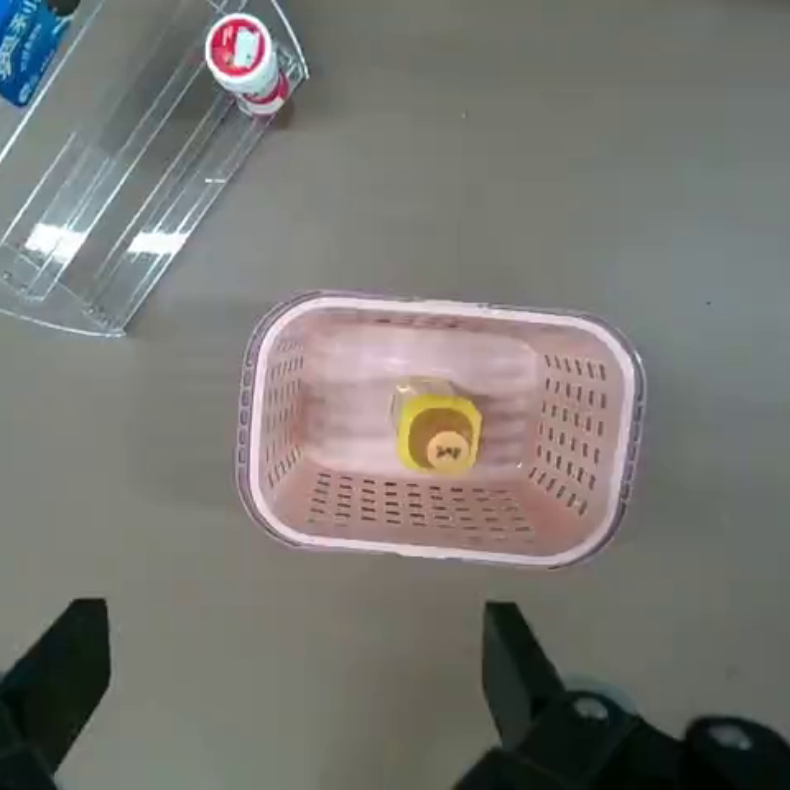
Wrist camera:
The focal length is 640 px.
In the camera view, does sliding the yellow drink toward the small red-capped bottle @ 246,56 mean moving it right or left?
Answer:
left
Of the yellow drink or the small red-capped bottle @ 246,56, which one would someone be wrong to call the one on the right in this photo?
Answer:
the small red-capped bottle
